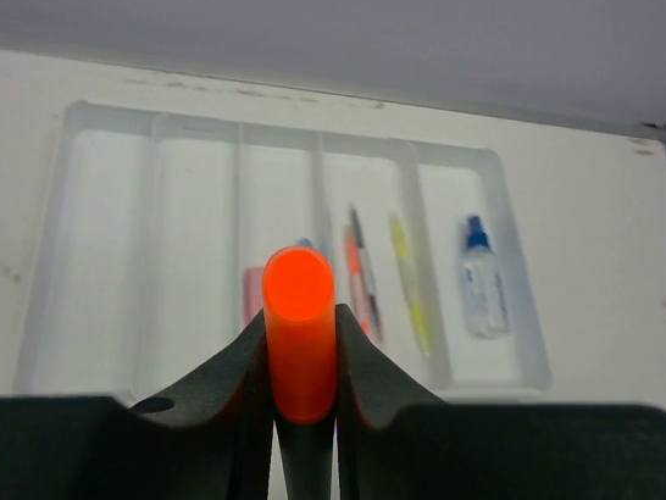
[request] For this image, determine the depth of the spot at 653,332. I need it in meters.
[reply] 0.541
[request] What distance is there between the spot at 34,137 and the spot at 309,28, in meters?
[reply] 0.291
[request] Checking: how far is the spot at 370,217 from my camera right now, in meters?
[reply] 0.495
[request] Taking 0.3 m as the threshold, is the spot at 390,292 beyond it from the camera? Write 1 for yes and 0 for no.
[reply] 1
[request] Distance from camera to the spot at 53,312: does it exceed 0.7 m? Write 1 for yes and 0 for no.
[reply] 0
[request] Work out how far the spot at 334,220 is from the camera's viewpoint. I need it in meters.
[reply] 0.483
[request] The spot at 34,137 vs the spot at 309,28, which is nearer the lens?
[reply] spot at 34,137
